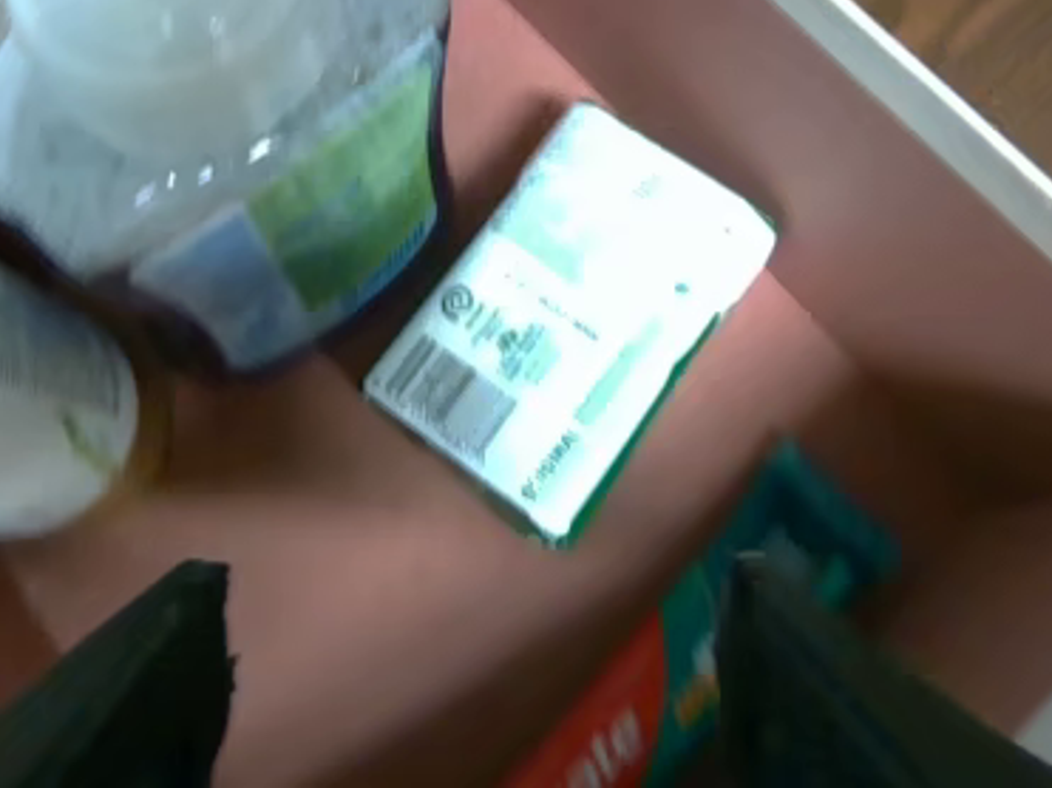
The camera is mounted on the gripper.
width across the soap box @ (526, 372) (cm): 5.1
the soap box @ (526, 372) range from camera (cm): 19.4
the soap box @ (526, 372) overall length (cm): 8.3
